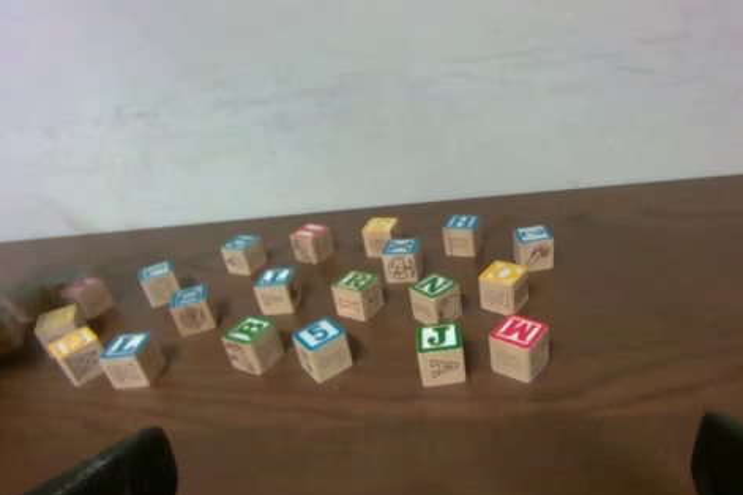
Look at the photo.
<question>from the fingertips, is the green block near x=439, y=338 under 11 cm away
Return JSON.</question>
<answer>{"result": false}</answer>
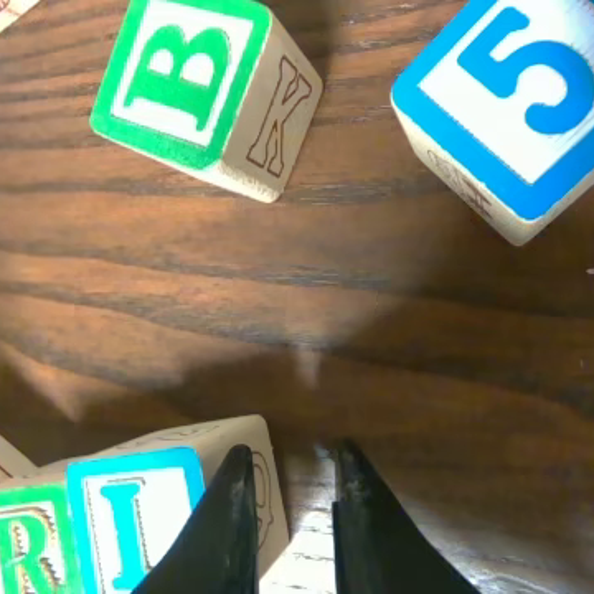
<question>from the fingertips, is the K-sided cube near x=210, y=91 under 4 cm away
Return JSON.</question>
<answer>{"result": false}</answer>
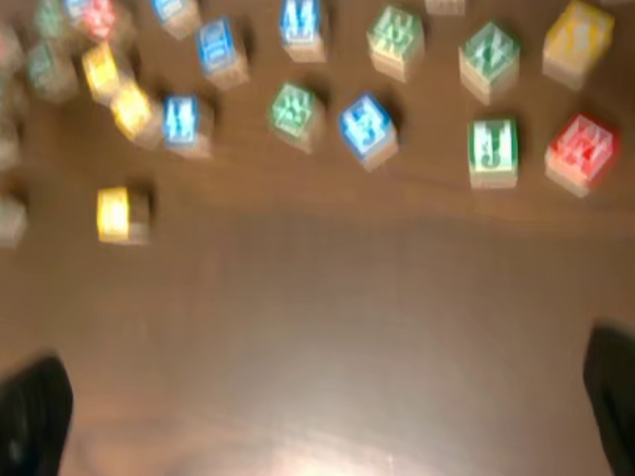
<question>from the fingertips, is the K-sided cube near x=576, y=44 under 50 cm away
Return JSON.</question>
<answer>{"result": true}</answer>
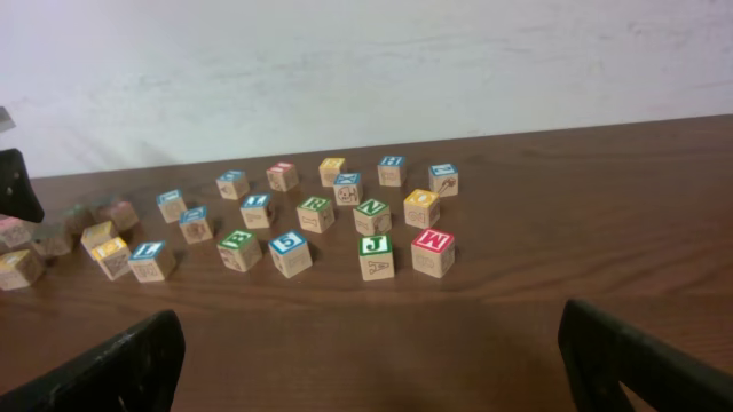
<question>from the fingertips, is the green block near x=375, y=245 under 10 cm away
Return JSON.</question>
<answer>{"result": false}</answer>
